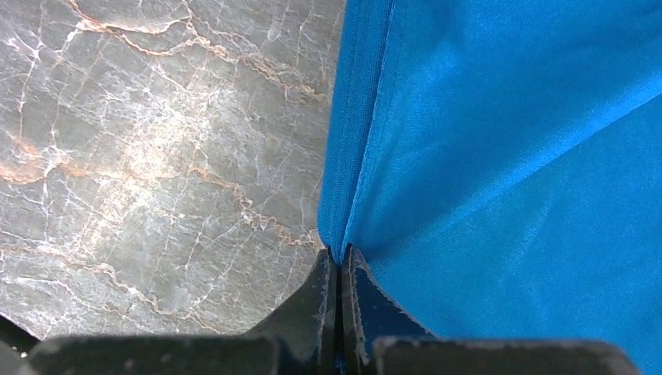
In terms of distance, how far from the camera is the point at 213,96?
0.551 feet

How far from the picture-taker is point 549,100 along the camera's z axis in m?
0.166

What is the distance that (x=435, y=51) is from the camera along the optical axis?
0.546ft

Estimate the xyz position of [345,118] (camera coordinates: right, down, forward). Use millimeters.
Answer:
(6, -26, 168)

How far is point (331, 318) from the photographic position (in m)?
0.085

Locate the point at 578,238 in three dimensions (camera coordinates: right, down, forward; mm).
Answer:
(104, 21, 176)

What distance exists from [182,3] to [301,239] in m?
0.100

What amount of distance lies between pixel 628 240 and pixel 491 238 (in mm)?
61

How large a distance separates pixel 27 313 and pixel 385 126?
0.157 m

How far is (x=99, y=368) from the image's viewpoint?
32mm

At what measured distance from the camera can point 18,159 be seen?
16.6 cm

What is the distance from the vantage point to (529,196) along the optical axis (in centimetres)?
17.3

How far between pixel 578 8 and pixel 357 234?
0.399 feet

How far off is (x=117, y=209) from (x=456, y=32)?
146 mm

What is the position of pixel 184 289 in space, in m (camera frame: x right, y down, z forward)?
(-0.058, 0.040, 0.171)

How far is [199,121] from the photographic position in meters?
0.168

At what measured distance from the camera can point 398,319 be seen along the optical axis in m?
0.084

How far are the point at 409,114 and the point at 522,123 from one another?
4.4cm
